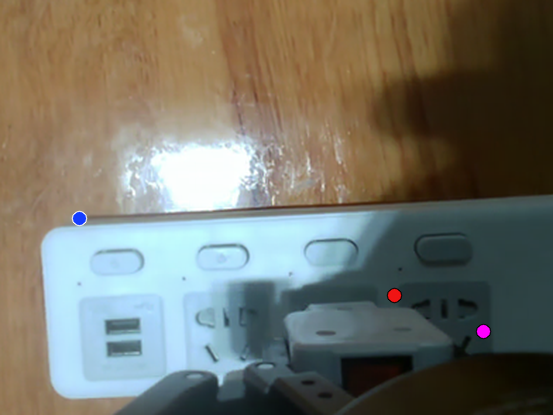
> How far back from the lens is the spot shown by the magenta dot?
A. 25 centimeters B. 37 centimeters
A.
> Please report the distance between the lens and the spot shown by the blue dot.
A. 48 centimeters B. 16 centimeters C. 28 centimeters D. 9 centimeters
C.
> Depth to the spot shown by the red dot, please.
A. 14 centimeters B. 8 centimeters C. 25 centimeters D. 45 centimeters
C.
